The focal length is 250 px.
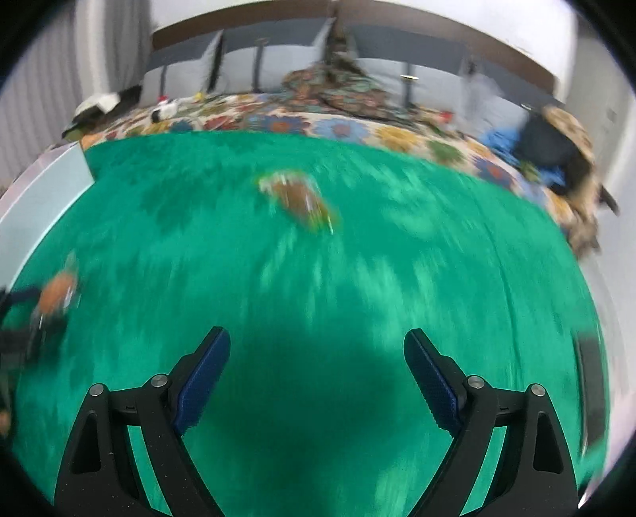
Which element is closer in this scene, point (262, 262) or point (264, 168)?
point (262, 262)

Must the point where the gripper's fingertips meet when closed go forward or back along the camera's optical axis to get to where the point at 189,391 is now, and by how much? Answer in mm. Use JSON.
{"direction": "back", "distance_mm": 62}

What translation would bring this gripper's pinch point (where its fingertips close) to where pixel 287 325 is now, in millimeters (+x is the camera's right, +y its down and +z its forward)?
(-21, 7, 41)

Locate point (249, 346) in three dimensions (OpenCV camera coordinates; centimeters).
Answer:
(-4.5, 5.7, 15.7)

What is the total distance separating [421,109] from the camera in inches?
30.50

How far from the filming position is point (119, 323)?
0.155m

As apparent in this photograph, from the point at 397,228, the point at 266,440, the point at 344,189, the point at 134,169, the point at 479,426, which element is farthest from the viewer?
the point at 134,169

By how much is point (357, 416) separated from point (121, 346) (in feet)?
0.604

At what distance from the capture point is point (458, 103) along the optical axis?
2.514 ft

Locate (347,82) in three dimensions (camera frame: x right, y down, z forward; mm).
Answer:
(134, -752, 808)

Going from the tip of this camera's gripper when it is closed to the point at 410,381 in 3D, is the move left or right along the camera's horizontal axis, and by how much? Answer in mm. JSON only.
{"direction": "right", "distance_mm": 64}

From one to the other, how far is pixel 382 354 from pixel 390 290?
56 millimetres

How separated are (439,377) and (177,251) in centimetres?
22.9

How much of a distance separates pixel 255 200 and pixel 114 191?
0.849ft

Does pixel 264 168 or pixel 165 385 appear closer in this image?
pixel 165 385

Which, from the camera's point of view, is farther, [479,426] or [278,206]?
[278,206]

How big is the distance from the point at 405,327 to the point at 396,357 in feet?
0.083

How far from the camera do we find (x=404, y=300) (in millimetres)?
187

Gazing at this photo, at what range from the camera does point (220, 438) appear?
4.50 inches

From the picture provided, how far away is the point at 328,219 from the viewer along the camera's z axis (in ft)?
0.800

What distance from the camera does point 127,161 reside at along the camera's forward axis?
13.57 inches

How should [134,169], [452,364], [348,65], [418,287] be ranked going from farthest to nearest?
[348,65] > [134,169] > [418,287] > [452,364]

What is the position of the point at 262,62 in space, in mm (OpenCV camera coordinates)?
(-245, -934, 835)

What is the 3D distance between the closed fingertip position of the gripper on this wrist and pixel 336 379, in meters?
0.044

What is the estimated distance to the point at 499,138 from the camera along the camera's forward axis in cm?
74.2

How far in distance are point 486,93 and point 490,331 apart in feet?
3.656

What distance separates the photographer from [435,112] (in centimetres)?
76.7
